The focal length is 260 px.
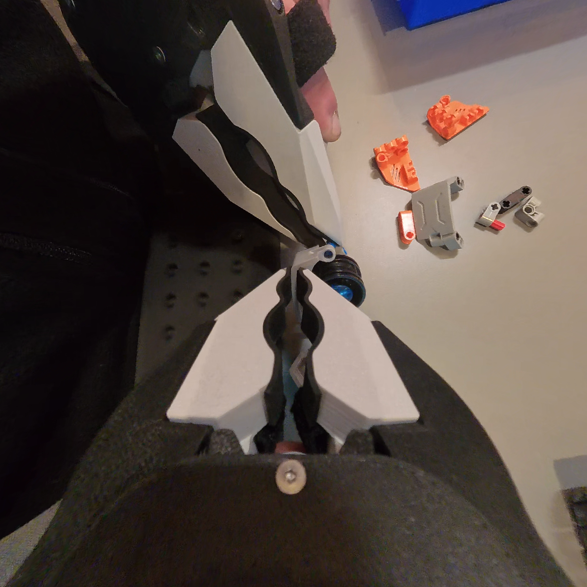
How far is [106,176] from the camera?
0.15 meters

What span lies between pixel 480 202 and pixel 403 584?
220 mm

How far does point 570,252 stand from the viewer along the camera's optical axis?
6.89 inches

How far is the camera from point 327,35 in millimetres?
109

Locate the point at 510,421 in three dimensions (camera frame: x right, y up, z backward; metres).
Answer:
(0.134, -0.079, -0.161)

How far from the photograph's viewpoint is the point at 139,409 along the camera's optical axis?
0.07 metres

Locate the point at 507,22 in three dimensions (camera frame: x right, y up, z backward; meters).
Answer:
(0.172, 0.218, -0.213)

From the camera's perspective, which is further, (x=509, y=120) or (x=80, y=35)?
(x=509, y=120)

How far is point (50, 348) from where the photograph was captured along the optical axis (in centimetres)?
13.0

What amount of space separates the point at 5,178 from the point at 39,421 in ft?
0.39

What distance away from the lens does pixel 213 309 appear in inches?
6.83

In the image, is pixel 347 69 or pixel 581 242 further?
pixel 347 69

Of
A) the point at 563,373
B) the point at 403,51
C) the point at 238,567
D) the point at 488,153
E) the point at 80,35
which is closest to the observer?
the point at 238,567

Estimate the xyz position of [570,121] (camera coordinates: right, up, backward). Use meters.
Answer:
(0.202, 0.125, -0.192)

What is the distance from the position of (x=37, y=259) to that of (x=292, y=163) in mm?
123

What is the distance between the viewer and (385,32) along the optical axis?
8.82 inches

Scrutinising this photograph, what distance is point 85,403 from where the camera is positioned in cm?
15.9

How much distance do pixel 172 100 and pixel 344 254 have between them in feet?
0.37

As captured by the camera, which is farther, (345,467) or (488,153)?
(488,153)

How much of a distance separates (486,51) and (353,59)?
104 millimetres

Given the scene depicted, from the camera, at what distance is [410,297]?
182 millimetres

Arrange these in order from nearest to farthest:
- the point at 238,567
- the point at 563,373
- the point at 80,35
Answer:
the point at 238,567, the point at 80,35, the point at 563,373

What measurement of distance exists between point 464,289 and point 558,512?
13.7cm
